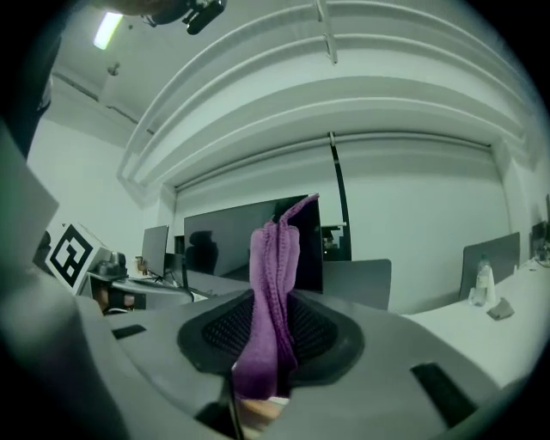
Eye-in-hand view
the surface at <284, 198> z-depth:
36.6 centimetres
camera proximity the surface at <158, 241> vs the surface at <210, 154>:
the surface at <158, 241>
the surface at <310, 171>/the surface at <223, 198> farther from lens:
the surface at <223, 198>
estimated depth of the surface at <338, 311>:
6.3 centimetres
